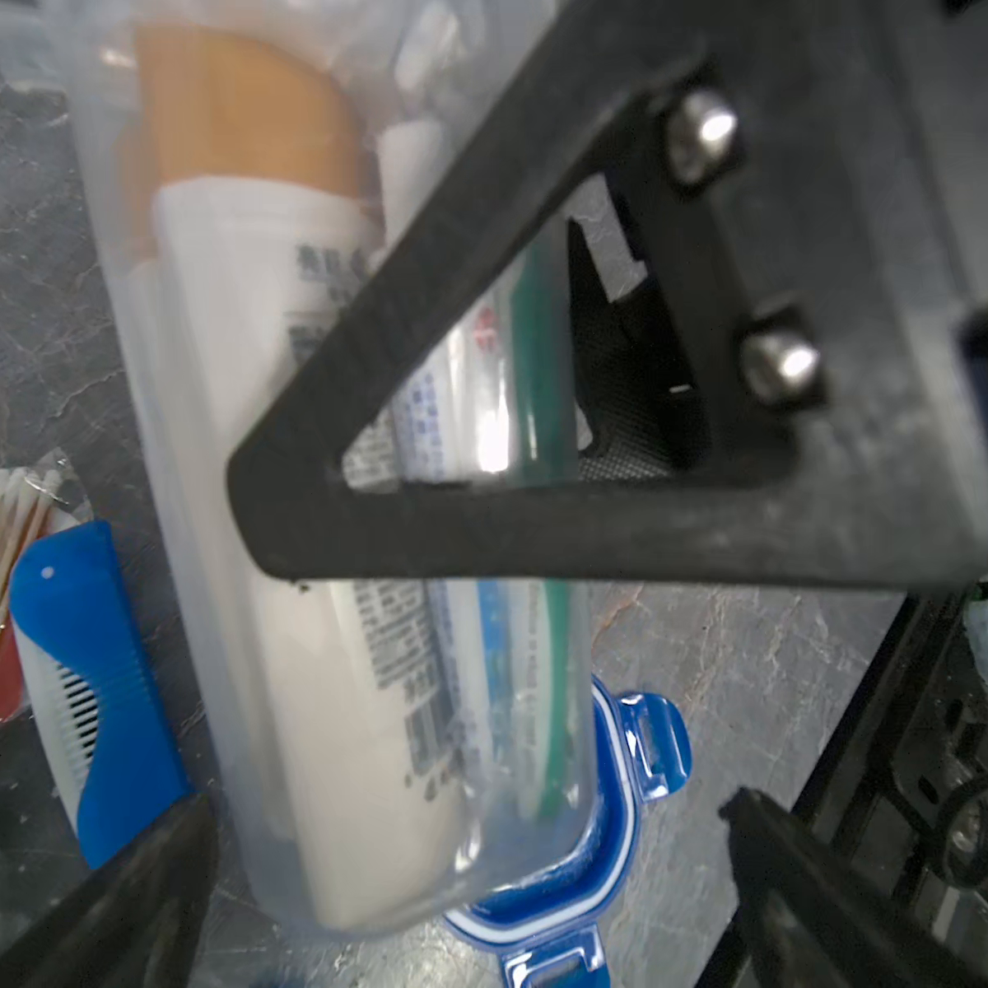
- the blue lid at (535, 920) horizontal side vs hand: right
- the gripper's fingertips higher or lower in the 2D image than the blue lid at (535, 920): higher
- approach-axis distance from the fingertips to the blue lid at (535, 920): 0.030m
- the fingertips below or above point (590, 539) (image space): below
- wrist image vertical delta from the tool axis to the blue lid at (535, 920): 0.088m down
